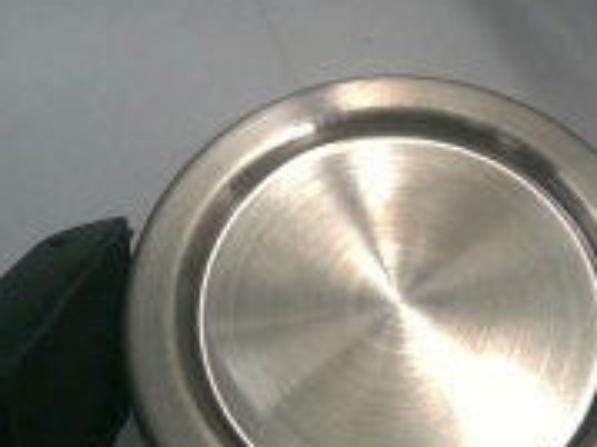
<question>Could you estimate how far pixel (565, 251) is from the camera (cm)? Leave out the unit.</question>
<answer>8.2</answer>
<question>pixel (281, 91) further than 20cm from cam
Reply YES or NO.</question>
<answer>NO</answer>
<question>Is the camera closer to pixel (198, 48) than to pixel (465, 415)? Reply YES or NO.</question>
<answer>NO</answer>
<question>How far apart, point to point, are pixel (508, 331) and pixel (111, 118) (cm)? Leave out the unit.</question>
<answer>8.5</answer>
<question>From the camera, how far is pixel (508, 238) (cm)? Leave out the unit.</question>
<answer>8.4</answer>
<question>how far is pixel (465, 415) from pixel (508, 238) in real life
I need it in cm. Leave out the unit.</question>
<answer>2.2</answer>
